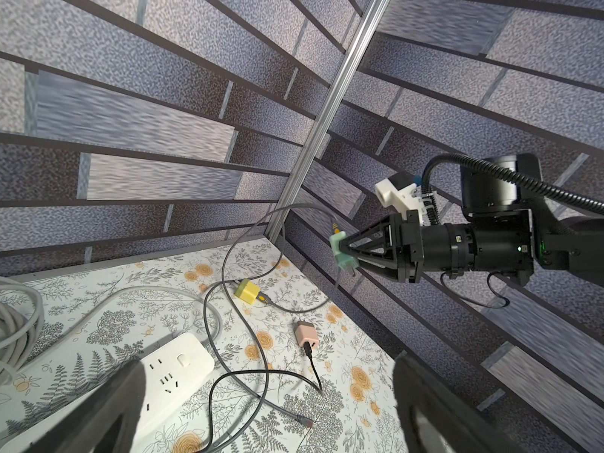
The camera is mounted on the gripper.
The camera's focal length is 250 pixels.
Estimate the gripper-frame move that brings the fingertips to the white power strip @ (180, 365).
Left by 12.3 centimetres; down by 24.5 centimetres; forward by 17.9 centimetres
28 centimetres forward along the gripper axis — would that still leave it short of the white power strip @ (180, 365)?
No
